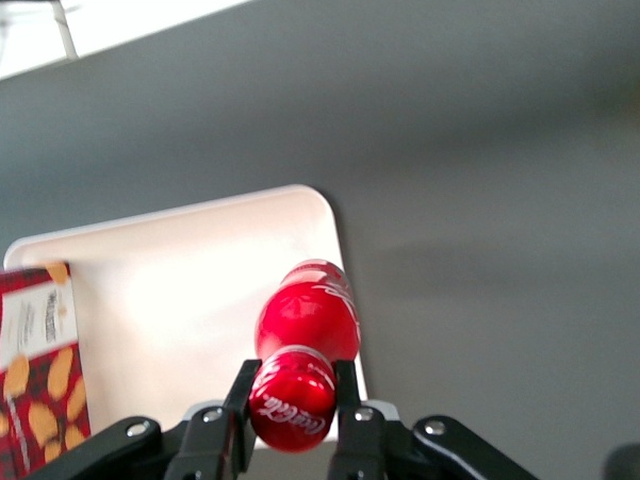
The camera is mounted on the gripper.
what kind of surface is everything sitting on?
a plain grey surface
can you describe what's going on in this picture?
a black gripper is at the bottom of the view, right by a red coca-cola bottle. behind it is a pale tray on a grey surface, and on the left there's a red and black checked package with pictures of tan oval pieces on it.
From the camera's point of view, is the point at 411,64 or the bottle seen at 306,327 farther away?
The point at 411,64
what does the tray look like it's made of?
smooth, shiny plastic
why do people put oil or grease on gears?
it cuts down friction so they wear more slowly and run more smoothly.
